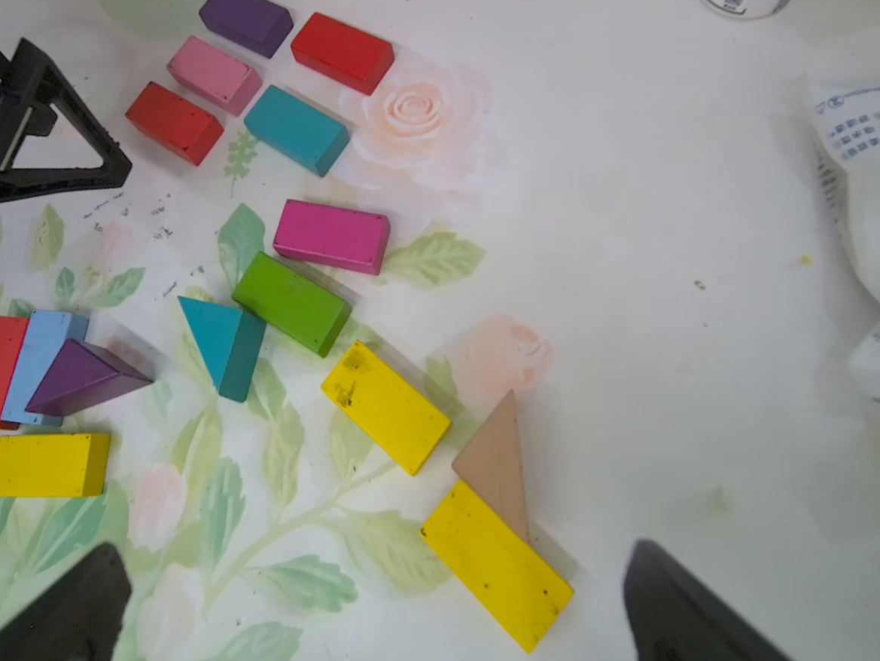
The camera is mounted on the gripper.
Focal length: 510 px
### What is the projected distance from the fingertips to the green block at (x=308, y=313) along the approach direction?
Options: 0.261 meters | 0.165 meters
0.165 meters

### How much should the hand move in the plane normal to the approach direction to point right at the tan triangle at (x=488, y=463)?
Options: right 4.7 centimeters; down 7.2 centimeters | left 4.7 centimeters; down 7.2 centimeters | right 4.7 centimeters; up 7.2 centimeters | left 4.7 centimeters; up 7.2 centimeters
right 4.7 centimeters; down 7.2 centimeters

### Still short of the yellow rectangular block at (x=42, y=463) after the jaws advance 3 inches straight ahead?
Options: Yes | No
Yes

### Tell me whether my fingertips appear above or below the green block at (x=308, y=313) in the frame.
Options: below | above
below

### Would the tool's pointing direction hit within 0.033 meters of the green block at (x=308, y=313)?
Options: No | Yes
No

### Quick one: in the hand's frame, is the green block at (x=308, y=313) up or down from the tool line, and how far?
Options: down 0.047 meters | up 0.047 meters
down 0.047 meters

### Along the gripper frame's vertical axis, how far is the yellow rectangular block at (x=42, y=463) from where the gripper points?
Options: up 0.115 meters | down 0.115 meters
down 0.115 meters

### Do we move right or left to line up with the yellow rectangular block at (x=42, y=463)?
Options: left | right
left

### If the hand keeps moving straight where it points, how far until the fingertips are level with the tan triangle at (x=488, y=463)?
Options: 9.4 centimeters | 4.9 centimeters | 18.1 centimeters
9.4 centimeters

